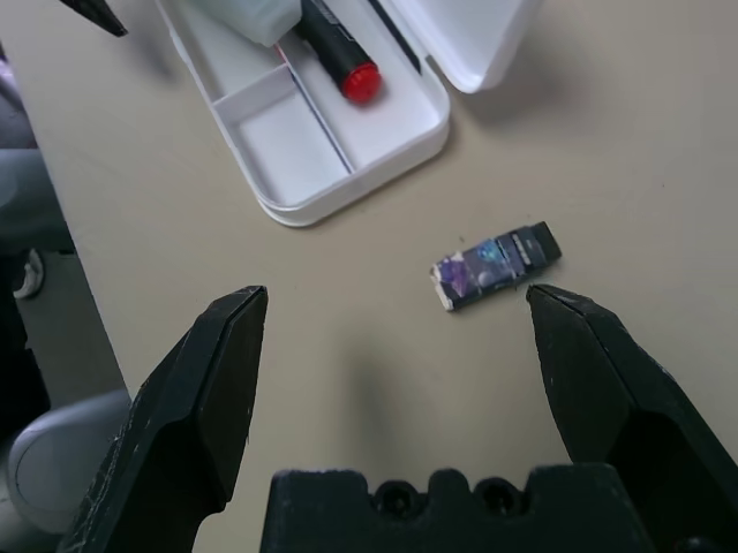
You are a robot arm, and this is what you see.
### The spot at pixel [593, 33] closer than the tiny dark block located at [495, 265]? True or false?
False

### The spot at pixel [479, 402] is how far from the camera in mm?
159 millimetres

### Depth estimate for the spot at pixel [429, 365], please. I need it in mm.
164 millimetres

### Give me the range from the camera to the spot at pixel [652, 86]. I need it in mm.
179 millimetres

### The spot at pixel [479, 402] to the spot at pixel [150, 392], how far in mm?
114 millimetres

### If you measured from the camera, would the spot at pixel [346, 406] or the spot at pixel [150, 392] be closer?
The spot at pixel [150, 392]

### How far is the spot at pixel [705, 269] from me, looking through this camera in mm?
159 millimetres

